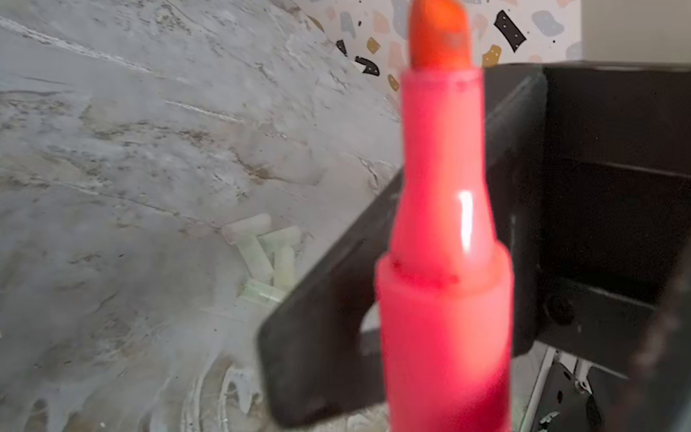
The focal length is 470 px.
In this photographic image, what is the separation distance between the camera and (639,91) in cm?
8.5

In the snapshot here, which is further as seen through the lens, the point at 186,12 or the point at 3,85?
the point at 186,12

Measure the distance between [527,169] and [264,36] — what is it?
565 mm

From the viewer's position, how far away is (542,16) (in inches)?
22.74

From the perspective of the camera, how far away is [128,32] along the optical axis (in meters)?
0.50

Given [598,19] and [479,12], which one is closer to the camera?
[598,19]

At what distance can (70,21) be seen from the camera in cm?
47.3

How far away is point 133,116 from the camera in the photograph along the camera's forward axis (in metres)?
0.44

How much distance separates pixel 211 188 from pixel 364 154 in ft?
0.63

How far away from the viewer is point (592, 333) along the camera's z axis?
4.16 inches

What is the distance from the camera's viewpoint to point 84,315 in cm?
32.9

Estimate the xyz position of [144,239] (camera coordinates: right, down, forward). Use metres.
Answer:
(-0.133, 0.014, 0.377)

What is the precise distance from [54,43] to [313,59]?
27.7cm

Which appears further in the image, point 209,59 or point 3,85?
point 209,59

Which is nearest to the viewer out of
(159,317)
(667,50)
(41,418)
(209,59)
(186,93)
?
(667,50)

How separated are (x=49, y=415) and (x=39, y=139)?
0.18 meters

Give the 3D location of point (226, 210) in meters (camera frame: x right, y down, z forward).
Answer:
(-0.090, -0.005, 0.423)

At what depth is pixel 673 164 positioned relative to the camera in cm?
8.3

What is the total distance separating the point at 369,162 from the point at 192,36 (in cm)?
22.0

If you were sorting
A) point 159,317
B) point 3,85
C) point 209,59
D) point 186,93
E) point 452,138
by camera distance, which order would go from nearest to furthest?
1. point 452,138
2. point 159,317
3. point 3,85
4. point 186,93
5. point 209,59

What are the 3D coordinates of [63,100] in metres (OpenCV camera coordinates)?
(-0.203, -0.084, 0.419)

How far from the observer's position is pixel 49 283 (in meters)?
0.33

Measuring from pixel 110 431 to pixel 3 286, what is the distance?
99mm
